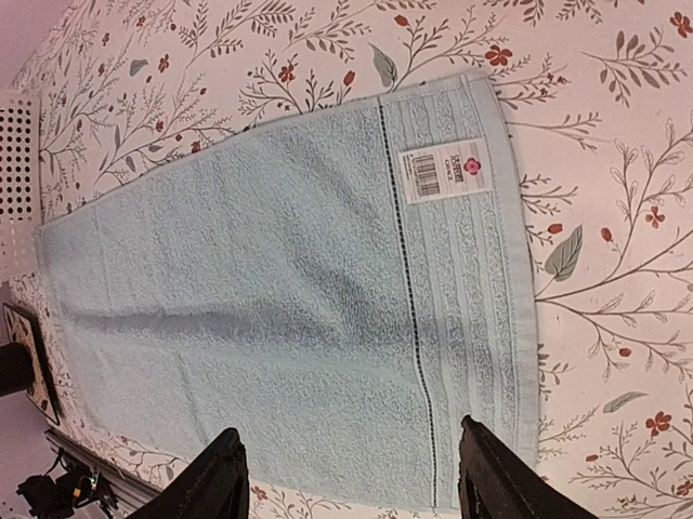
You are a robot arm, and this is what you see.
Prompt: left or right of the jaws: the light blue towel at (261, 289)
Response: Left.

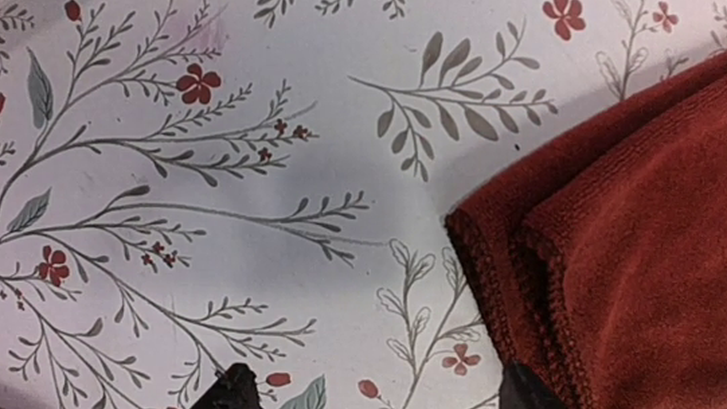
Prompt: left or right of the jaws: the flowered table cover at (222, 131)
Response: Left.

